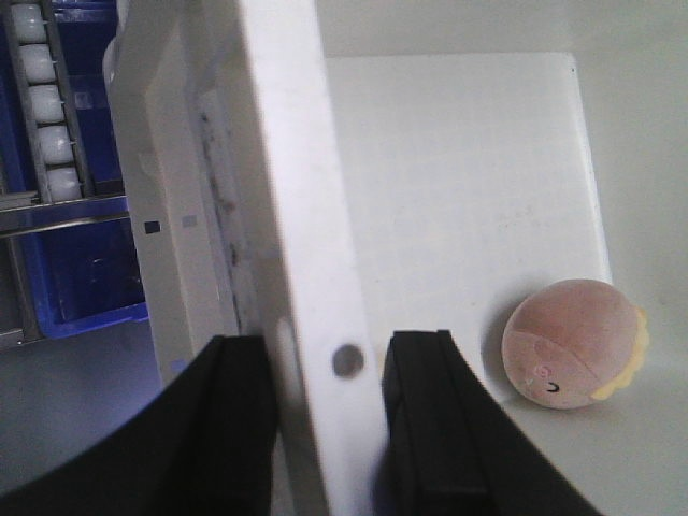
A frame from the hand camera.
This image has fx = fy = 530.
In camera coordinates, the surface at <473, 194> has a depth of 387 mm.
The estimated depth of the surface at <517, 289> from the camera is 395 mm.
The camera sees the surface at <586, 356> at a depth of 313 mm.
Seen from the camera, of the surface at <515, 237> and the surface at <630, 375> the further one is the surface at <515, 237>.
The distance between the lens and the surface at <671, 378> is 367 mm.
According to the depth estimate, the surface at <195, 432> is 78 mm from the camera.
